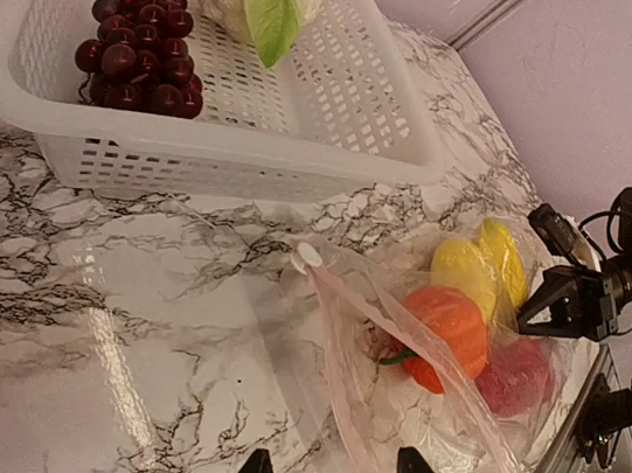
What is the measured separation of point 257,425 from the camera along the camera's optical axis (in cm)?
21.1

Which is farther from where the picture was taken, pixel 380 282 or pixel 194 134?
pixel 380 282

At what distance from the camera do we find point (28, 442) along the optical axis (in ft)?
0.454

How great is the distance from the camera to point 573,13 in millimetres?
593

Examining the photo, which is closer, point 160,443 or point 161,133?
point 161,133

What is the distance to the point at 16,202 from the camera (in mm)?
183

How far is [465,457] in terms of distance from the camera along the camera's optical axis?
0.290 m

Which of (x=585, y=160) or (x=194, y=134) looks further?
(x=585, y=160)

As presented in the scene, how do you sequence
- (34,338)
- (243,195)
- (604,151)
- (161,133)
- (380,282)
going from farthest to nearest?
(604,151) → (380,282) → (243,195) → (34,338) → (161,133)

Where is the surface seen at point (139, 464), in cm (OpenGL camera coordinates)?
(-9.2, -11.5, -16.5)

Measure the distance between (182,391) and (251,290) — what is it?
0.080 metres

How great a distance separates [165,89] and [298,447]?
0.727 feet

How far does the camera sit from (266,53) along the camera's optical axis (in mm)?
289

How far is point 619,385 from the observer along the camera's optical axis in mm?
607

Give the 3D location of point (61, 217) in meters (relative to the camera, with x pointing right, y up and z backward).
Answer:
(-0.148, 0.013, -0.197)

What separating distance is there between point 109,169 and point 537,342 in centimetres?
40.4

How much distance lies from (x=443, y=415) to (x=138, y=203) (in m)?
0.284

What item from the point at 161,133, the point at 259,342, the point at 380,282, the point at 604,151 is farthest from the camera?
the point at 604,151

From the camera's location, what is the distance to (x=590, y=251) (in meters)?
0.333

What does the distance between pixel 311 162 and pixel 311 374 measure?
0.472 feet

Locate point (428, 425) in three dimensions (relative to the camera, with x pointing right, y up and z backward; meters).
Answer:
(0.090, -0.151, -0.282)

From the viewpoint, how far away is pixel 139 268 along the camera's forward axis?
214 mm

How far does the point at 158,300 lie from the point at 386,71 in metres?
0.228
